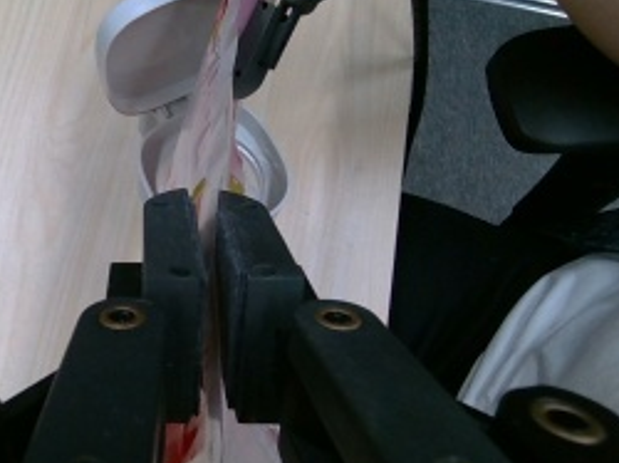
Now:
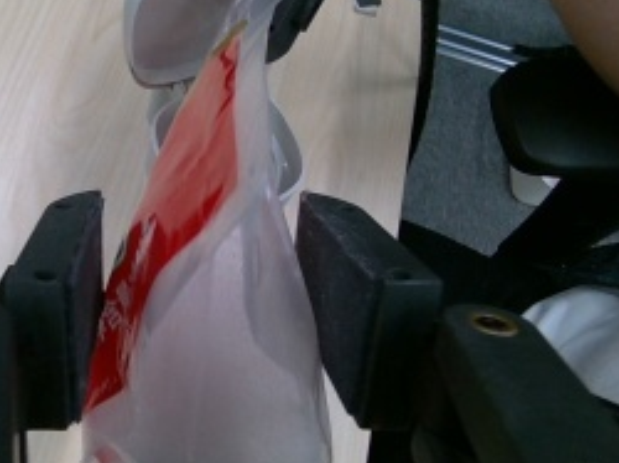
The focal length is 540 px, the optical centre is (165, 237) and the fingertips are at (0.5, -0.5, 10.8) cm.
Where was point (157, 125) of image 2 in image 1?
[142, 152]
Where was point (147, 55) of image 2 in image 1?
[126, 86]
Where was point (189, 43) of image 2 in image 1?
[172, 63]
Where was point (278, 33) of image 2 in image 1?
[246, 75]
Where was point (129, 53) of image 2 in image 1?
[106, 89]
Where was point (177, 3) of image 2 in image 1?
[151, 37]
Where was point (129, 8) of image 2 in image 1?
[101, 50]
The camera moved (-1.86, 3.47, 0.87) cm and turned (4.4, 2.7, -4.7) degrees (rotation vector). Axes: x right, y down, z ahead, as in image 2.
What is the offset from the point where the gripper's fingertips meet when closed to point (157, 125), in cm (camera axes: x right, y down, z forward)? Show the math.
Match in image 1: (142, 152)
Lens distortion: small
With the camera's turn undone = (142, 152) rotated by (-4.4, -2.7, 4.7) degrees = (122, 191)
Shift in y = 191 - 125 = 66 px
Pixels from centre = 191 - 237 = -46 px
Depth = (focal length * move down - pixels from centre * move ahead) / shift = (540 * 3.47 - (-46) * 0.87) / 66 = (1873.8 - (-40.02)) / 66 = 1913.82 / 66 = 29.0 cm
Right of the camera = (x - centre x) * depth / focal length = (157 - 165) * 29.0 / 540 = -0.4 cm
Down from the camera = (y - centre y) * depth / focal length = (125 - 237) * 29.0 / 540 = -6.0 cm
From the fingertips = (right, down, depth) - fingertips = (-0.4, -6.0, 29.0) - (0.5, -0.5, 10.8) = (-0.9, -5.5, 18.2) cm
Between the fingers? no
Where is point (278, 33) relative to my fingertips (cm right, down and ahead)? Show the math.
Match in image 1: (246, 75)
Lens distortion: small
With the camera's turn undone = (246, 75) rotated by (-4.4, -2.7, 4.7) degrees = (230, 126)
Shift in y = 126 - 33 = 93 px
Pixels from centre = 126 - 237 = -111 px
Depth = (focal length * move down - pixels from centre * move ahead) / shift = (540 * 3.47 - (-111) * 0.87) / 93 = (1873.8 - (-96.57)) / 93 = 1970.37 / 93 = 21.2 cm
Right of the camera = (x - centre x) * depth / focal length = (278 - 165) * 21.2 / 540 = 4.4 cm
Down from the camera = (y - centre y) * depth / focal length = (33 - 237) * 21.2 / 540 = -8.0 cm
From the fingertips = (right, down, depth) - fingertips = (4.4, -8.0, 21.2) - (0.5, -0.5, 10.8) = (3.9, -7.5, 10.4) cm
Between the fingers? no
